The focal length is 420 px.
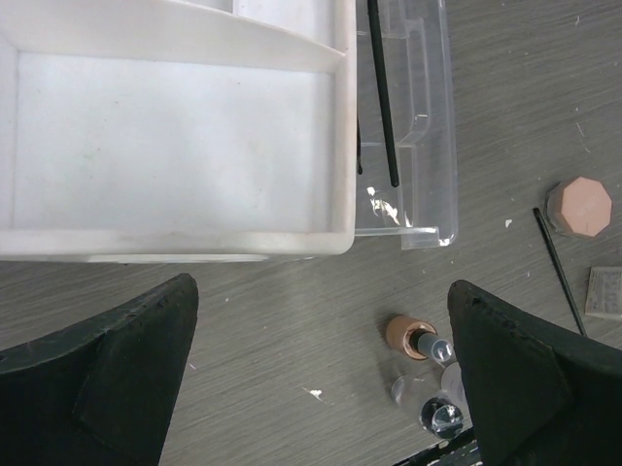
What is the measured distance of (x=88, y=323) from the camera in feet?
0.33

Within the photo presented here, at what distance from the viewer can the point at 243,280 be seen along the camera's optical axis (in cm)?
41.4

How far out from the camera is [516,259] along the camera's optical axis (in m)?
0.46

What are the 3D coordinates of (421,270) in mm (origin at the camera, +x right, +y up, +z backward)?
(118, -40, -443)

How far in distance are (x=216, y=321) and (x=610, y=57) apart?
56.4 centimetres

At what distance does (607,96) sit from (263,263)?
1.526 feet

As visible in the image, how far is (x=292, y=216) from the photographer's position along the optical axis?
0.716 feet

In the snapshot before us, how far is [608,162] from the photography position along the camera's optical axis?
49.2 cm

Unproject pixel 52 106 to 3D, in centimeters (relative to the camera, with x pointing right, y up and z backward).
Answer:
(-12.3, 6.1, -20.5)

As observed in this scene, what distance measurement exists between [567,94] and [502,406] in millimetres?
514

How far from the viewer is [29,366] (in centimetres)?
7.0

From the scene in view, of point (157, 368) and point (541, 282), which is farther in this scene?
point (541, 282)

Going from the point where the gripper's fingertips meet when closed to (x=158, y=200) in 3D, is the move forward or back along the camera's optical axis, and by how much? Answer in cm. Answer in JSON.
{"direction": "forward", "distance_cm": 6.1}

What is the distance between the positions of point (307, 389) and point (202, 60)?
320mm

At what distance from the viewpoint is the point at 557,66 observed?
1.613ft

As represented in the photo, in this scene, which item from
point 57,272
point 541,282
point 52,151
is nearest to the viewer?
point 52,151

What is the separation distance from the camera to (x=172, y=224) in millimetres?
210

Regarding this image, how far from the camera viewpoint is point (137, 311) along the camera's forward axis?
0.11 m

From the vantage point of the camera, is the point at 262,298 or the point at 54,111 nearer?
the point at 54,111

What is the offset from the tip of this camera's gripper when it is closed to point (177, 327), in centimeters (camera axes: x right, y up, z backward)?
(-4.4, -1.0, 2.1)

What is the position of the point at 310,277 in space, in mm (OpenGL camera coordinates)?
(0, -45, -425)

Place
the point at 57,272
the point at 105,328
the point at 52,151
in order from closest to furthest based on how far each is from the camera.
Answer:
1. the point at 105,328
2. the point at 52,151
3. the point at 57,272

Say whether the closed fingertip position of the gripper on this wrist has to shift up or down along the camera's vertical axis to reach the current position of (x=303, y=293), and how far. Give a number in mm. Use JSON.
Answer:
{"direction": "down", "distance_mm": 42}

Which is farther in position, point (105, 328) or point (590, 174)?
point (590, 174)

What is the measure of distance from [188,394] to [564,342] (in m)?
0.38

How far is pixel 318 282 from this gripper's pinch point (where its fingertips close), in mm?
278

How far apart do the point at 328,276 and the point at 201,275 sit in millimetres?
125
